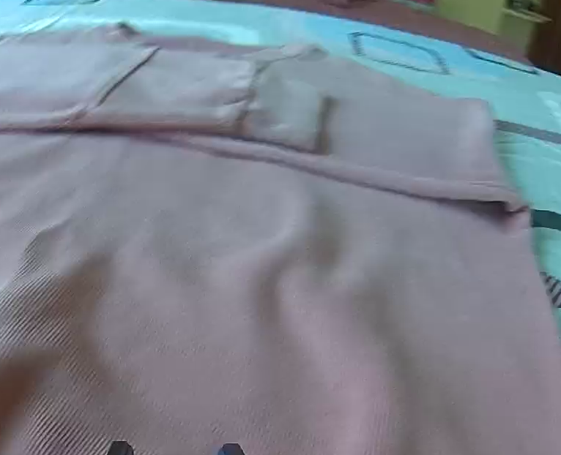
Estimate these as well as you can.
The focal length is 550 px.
What distance separates point [479, 113] from point [83, 316] in cm? Just the number.
38.7
Assess if point [530, 116] is at a larger distance from the camera than point [491, 440]. (Y/N)
Y.
Give me the direct distance from point [362, 306] to point [530, 116]. Report lengths in cm. Just the number.
38.6
What is the depth value of point [83, 316] in cm? Just the number.
20.2
Report the depth value at point [479, 113]. Report lengths in cm. Just the number.
45.7
